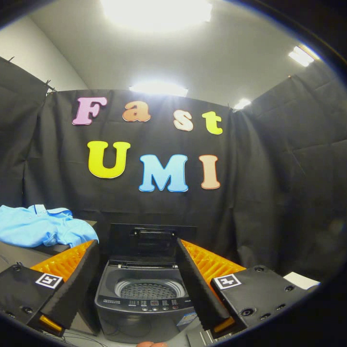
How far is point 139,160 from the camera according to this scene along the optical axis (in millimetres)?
1143

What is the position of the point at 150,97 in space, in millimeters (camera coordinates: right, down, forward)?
(-173, -804, 1279)

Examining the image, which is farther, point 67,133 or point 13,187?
point 67,133

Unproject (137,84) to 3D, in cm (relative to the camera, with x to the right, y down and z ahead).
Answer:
(-59.2, -197.4, 252.5)

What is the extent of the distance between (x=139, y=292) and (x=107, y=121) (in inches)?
52.27

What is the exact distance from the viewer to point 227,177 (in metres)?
1.263

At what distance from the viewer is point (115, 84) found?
8.190 feet

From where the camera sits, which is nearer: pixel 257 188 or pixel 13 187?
pixel 13 187

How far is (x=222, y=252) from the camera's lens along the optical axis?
45.28 inches

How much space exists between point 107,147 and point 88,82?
2.512 metres

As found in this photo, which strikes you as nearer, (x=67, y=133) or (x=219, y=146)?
(x=67, y=133)

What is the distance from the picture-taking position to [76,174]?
3.198 feet

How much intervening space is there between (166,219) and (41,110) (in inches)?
57.00

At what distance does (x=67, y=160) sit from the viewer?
945mm

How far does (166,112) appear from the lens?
4.176ft

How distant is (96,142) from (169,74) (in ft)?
7.243

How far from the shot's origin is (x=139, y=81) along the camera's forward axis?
246.9 cm
